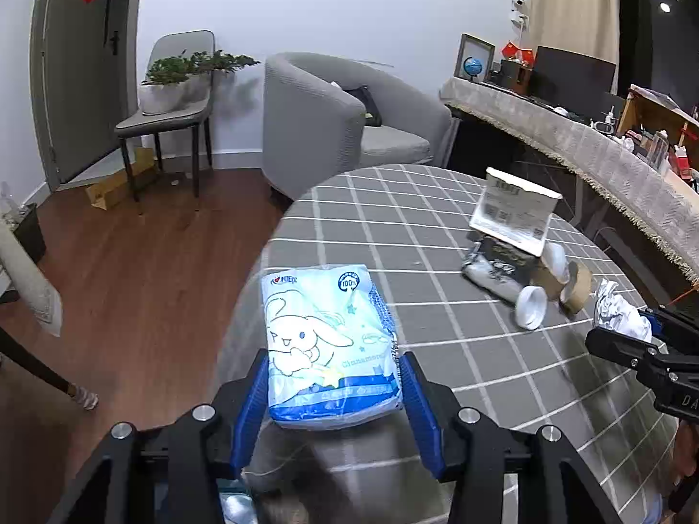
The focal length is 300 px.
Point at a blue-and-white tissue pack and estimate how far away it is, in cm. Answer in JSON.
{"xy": [330, 331], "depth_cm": 12.1}
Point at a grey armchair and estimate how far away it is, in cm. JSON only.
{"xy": [317, 135], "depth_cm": 85.2}
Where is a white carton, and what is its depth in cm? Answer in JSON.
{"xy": [515, 209], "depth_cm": 23.9}
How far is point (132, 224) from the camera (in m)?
1.068
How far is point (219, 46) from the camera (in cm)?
105.0
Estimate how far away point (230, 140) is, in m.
1.432
